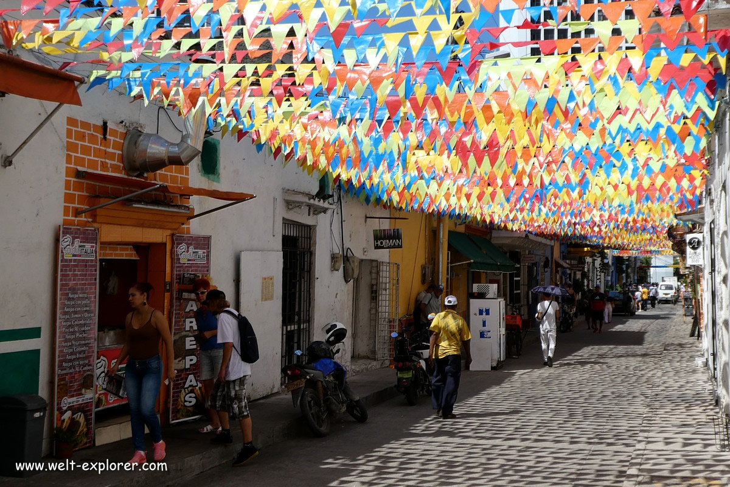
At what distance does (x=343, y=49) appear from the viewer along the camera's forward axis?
17.2ft

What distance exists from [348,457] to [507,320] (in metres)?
11.1

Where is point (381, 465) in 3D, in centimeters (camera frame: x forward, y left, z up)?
(729, -16, -217)

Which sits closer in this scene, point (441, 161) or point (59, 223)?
point (59, 223)

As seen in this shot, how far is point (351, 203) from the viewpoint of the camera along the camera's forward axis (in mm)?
14555

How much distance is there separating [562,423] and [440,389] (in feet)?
5.47

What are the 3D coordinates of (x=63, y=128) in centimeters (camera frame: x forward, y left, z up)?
(706, 286, 109)

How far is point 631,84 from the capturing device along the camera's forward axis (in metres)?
5.72

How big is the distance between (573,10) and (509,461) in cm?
461

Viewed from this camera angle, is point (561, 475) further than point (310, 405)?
No

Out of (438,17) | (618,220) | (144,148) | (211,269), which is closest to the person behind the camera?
(438,17)

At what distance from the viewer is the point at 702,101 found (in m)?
6.55

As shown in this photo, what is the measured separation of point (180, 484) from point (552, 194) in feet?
30.6

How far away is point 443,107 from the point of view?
6.51 meters

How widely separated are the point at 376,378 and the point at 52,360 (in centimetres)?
727

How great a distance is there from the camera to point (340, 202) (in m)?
13.9

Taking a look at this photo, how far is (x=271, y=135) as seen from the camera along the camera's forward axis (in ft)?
29.3

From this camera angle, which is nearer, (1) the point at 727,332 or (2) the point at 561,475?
(2) the point at 561,475

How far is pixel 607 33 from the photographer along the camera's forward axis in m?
4.60

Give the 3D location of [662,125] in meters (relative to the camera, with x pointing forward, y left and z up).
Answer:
(7.98, -3.20, 1.26)

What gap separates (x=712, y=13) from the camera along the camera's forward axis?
252 inches

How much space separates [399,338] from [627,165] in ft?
14.1

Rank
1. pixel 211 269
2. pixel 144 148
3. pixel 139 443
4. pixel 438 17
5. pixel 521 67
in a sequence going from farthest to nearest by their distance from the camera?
pixel 211 269, pixel 144 148, pixel 139 443, pixel 521 67, pixel 438 17
